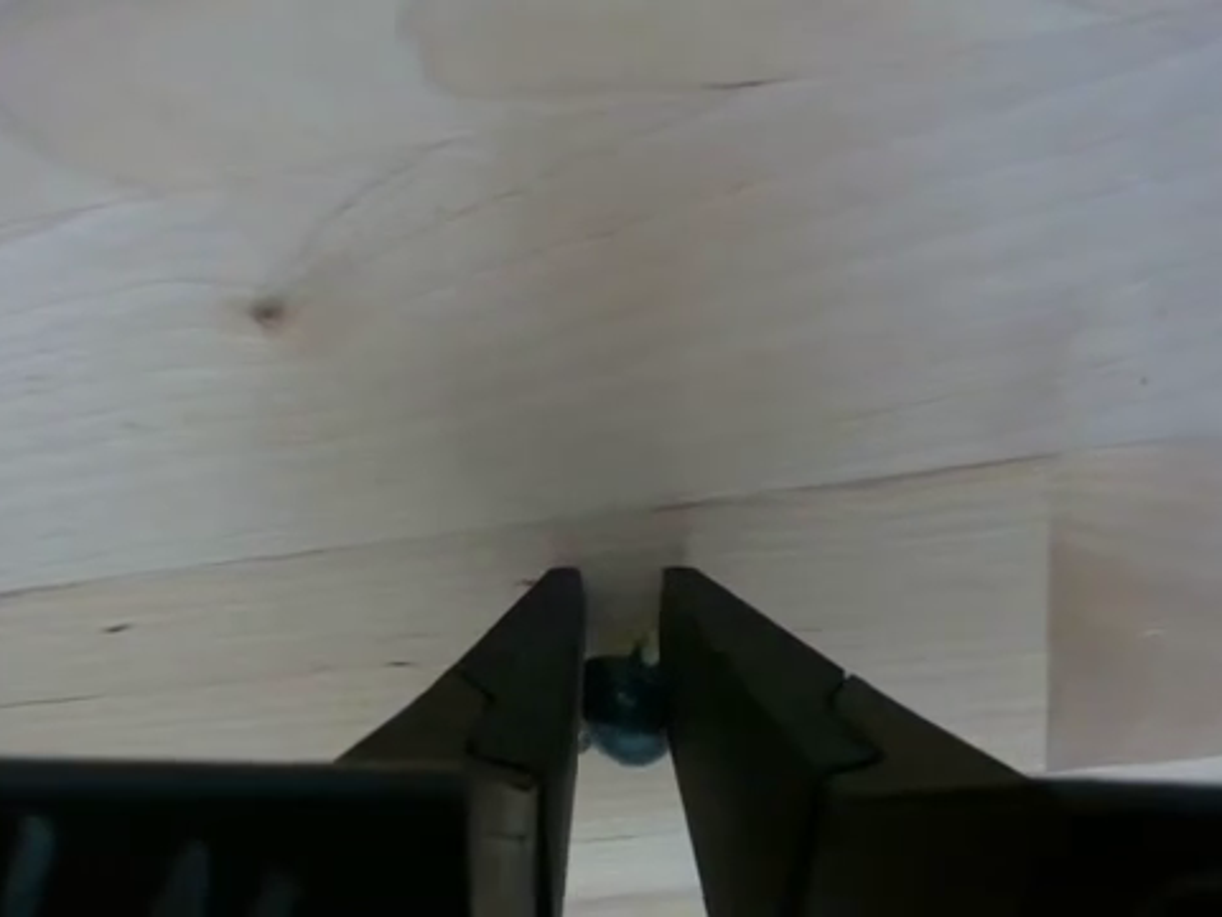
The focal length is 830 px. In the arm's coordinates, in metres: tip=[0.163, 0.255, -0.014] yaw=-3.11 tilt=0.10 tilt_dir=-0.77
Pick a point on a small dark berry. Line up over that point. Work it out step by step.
Small dark berry: at (619, 706)
Where the gripper would land: (620, 611)
Offset right in the image ≈ 0.000 m
Offset up in the image ≈ -0.007 m
Image right, in the arm's axes = (cos(yaw), sin(yaw)) = (cos(-3.11), sin(-3.11)) = (-1.000, -0.032)
Image up, in the arm's axes = (-sin(yaw), cos(yaw)) = (0.032, -1.000)
Move = offset right × image right + offset up × image up = 0.000 × (-1.000, -0.032) + (-0.007) × (0.032, -1.000) = (0.000, 0.007) m
New position = tip + move = (0.163, 0.255) + (0.000, 0.007) = (0.163, 0.262) m
Length of the move = √(0.000² + 0.007²) = 0.007 m
Lined up already (within 0.02 m)? 0.007 < 0.02, so yes
